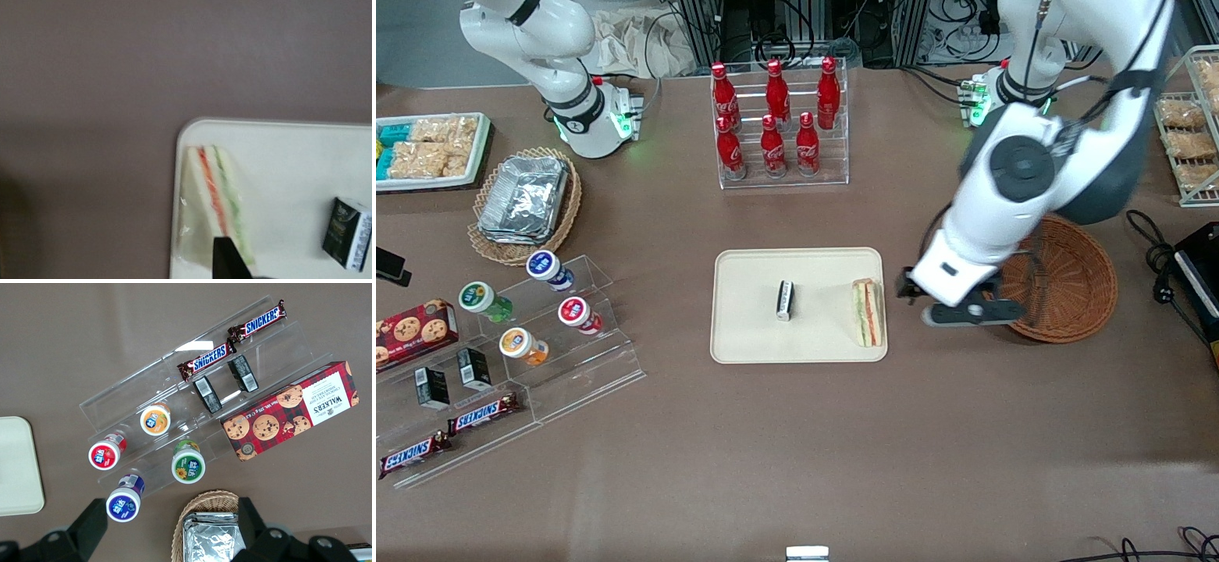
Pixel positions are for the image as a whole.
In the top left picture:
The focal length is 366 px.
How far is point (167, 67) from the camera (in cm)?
44.3
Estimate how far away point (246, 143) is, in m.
0.46
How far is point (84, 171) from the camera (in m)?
0.45
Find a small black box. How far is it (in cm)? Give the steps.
Position in the image: (349, 233)
Opposite edges: (340, 265), (356, 204)
Apparent size = √((356 − 340)² + (265 − 204)²) = 63 px
Actual size ≈ 7.5 cm
Depth = focal length × actual size ÷ apparent size = 366 × 7.5 ÷ 63 = 43.6 cm
